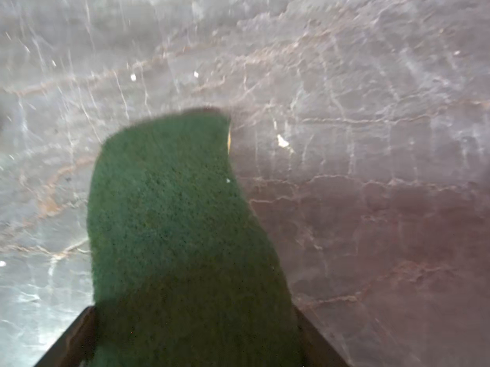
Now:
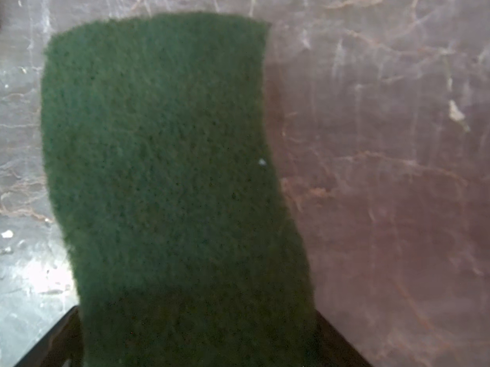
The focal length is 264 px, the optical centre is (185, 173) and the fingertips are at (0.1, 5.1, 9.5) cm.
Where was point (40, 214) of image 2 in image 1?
[22, 247]
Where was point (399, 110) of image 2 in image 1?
[245, 146]
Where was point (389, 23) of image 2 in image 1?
[231, 94]
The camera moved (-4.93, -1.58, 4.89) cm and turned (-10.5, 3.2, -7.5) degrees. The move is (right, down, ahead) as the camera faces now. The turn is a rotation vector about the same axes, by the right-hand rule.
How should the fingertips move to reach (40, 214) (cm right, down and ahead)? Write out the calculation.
In image 1: (22, 247)
Lens distortion: small
With the camera's turn undone = (22, 247) rotated by (10.5, -3.2, 7.5) degrees = (0, 176)
Parallax in x = 0 − 40 = -40 px
Pixels from centre = 0 − 185 = -185 px
Depth = (focal length × move right − pixels from centre × move ahead) ÷ parallax = (264 × (-4.93) − (-185) × 4.89) ÷ (-40) = (-1301.52 − (-904.65)) ÷ (-40) = -396.87 ÷ (-40) = 9.9 cm
Right of the camera ≈ -5.5 cm
Down from the camera ≈ 1.4 cm
Offset = (right, down, depth) − fingertips = (-5.5, 1.4, 9.9) − (0.1, 5.1, 9.5) = (-5.6, -3.7, 0.4) cm
Between the fingers? no
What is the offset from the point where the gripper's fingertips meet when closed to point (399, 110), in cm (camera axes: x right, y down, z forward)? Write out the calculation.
In image 1: (245, 146)
Lens distortion: small
With the camera's turn undone = (245, 146) rotated by (10.5, -3.2, 7.5) degrees = (238, 104)
Parallax in x = 238 − 399 = -161 px
Pixels from centre = 238 − 185 = 53 px
Depth = (focal length × move right − pixels from centre × move ahead) ÷ parallax = (264 × (-4.93) − 53 × 4.89) ÷ (-161) = (-1301.52 − 259.17) ÷ (-161) = -1560.69 ÷ (-161) = 9.7 cm
Right of the camera = (x − centre x) × depth ÷ focal length = (399 − 185) × 9.7 ÷ 264 = 7.9 cm
Down from the camera = (y − centre y) × depth ÷ focal length = (110 − 173) × 9.7 ÷ 264 = -2.3 cm
Offset = (right, down, depth) − fingertips = (7.9, -2.3, 9.7) − (0.1, 5.1, 9.5) = (7.8, -7.4, 0.2) cm
Between the fingers? no
